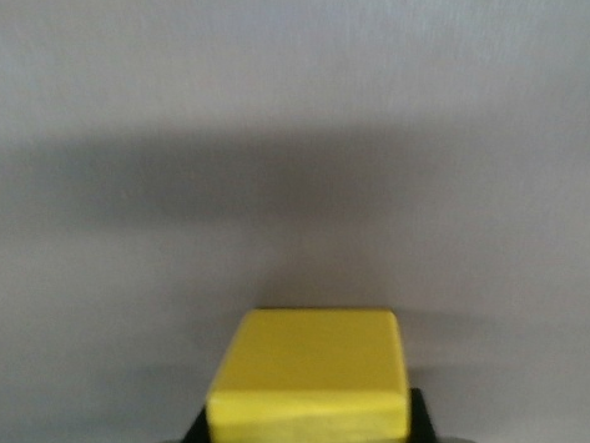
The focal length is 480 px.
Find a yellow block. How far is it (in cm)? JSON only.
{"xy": [308, 399], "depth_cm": 11.9}
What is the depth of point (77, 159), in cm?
15.3
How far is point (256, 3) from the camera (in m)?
0.139
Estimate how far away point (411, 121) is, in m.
0.148
